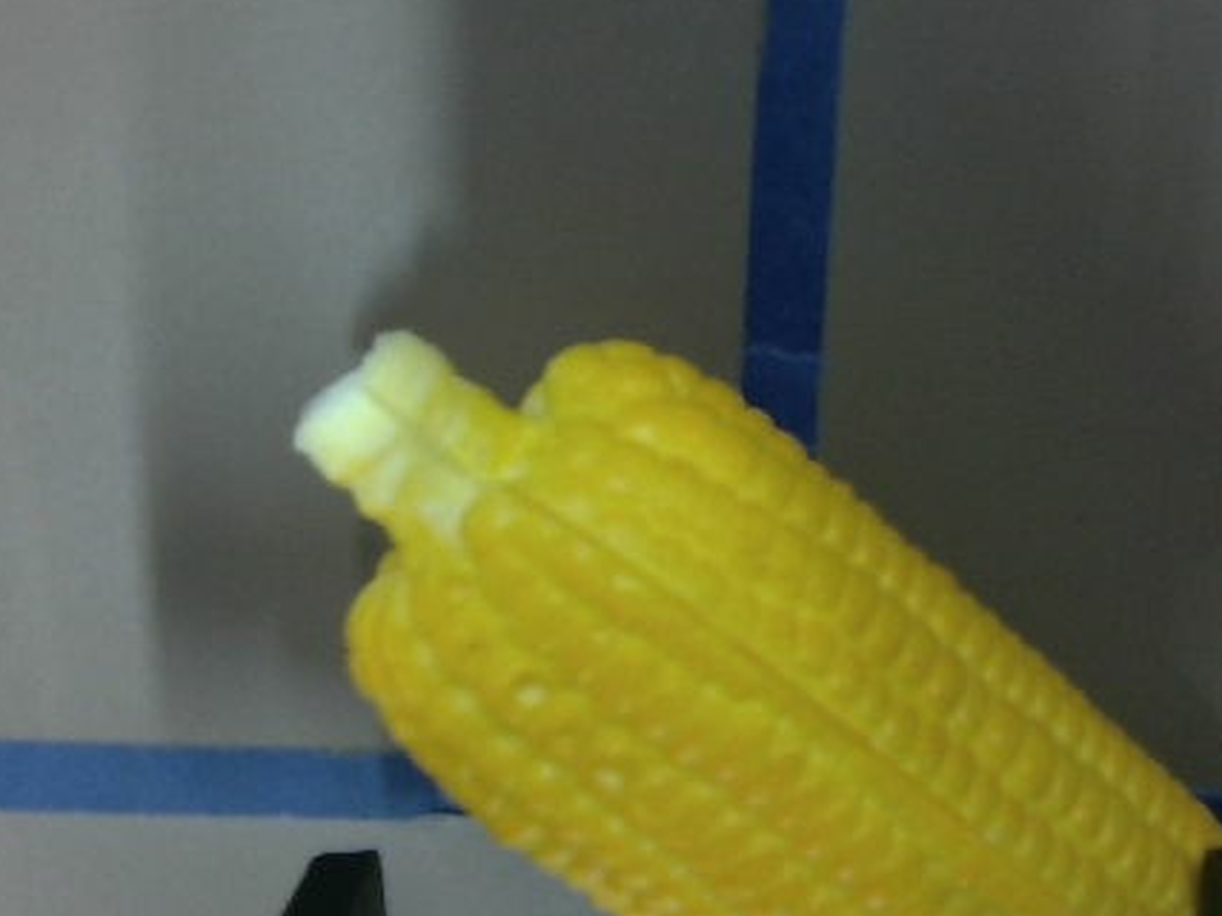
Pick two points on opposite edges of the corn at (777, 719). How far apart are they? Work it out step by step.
Real span ≈ 4.9 cm
Opposite edges: (611, 912), (920, 554)
Span in pixels = √((920 - 611)² + (912 - 554)²) = 473 px
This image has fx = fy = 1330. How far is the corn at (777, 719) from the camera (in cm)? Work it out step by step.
Depth = focal length · real span / span in pixels = 1330 · 4.9 / 473 = 13.8 cm
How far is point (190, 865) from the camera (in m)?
0.18
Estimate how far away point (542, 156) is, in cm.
16.2
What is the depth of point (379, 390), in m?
0.14
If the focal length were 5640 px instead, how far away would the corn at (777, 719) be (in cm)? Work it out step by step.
Depth = focal length · real span / span in pixels = 5640 · 4.9 / 473 = 58.4 cm
